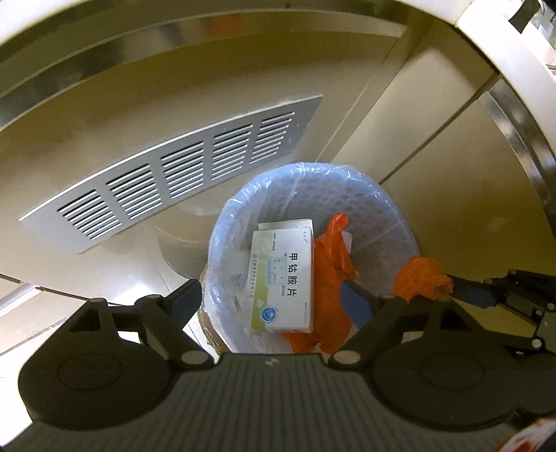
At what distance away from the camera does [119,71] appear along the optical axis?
80 mm

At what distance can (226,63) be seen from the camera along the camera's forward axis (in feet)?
0.364

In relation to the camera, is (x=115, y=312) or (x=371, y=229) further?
(x=371, y=229)

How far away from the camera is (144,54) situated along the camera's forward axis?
80mm

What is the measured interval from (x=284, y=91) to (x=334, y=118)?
0.316 feet

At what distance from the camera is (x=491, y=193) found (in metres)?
0.179

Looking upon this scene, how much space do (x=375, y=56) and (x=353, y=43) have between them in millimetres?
38

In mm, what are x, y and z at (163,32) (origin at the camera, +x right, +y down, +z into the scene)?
(-42, -74, 75)

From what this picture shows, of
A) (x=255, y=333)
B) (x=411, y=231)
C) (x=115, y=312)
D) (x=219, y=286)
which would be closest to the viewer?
(x=115, y=312)

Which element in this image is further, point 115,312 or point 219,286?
point 219,286

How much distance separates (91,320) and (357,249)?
13.44 inches

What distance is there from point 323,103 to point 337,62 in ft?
0.157

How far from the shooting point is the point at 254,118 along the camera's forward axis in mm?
168

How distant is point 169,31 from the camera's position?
7.6cm

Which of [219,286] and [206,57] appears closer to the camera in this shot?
[206,57]

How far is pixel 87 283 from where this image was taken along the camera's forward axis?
9.05 inches

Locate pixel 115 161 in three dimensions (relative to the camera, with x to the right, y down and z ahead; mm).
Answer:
(-88, -34, 125)

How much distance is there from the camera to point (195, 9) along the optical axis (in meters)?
0.073

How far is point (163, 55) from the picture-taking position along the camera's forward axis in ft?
0.284

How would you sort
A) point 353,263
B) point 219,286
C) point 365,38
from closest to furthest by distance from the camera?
point 365,38, point 219,286, point 353,263

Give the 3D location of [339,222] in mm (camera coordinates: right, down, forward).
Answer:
(84, 1, 314)

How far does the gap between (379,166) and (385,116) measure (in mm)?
65

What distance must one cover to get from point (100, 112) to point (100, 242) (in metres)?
0.132
